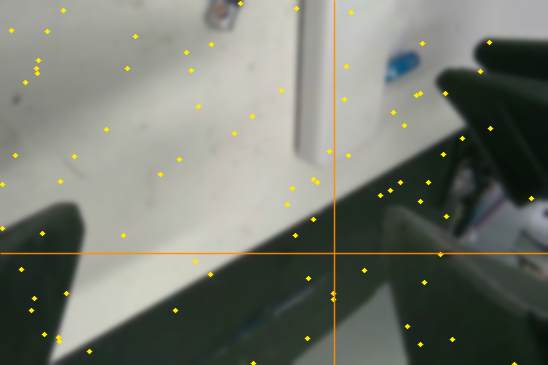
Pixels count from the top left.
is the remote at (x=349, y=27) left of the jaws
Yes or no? No
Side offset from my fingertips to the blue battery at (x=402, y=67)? Maybe 3.7 inches to the right.
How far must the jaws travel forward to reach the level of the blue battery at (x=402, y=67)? About 6.1 inches.
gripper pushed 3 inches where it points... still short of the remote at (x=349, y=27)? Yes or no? Yes
